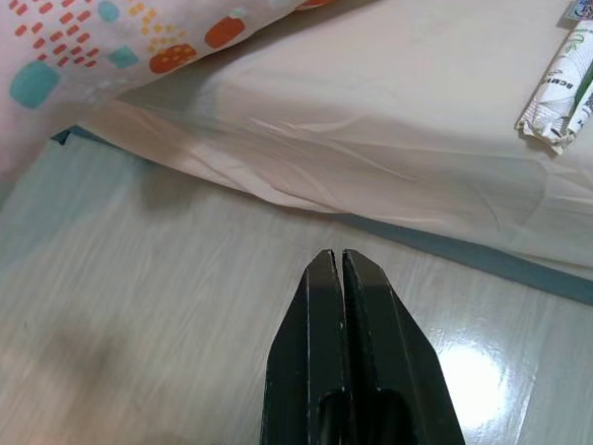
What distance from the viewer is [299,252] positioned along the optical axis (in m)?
0.727

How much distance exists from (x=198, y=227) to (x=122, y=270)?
0.183 m

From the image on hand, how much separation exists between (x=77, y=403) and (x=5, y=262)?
1.235 ft

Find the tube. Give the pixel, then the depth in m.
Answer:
(577, 76), 0.253 m

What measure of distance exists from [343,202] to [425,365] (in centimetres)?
37.9

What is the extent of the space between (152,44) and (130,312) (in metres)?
0.633

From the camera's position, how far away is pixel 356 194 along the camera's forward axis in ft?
1.376

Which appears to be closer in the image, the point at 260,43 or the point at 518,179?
the point at 518,179

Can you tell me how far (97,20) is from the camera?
26.3cm

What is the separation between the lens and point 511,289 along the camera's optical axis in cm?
63.3

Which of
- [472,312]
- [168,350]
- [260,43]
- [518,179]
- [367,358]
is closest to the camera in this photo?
[367,358]

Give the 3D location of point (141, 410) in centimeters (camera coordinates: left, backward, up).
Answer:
(27.4, -73.4, -33.4)

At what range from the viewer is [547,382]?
58.3 cm

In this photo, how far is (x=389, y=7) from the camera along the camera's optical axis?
0.306m

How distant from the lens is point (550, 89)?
0.252 m

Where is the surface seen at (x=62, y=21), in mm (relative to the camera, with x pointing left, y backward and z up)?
(151, -260, 130)

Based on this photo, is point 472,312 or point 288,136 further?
point 472,312

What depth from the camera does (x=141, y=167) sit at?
896mm
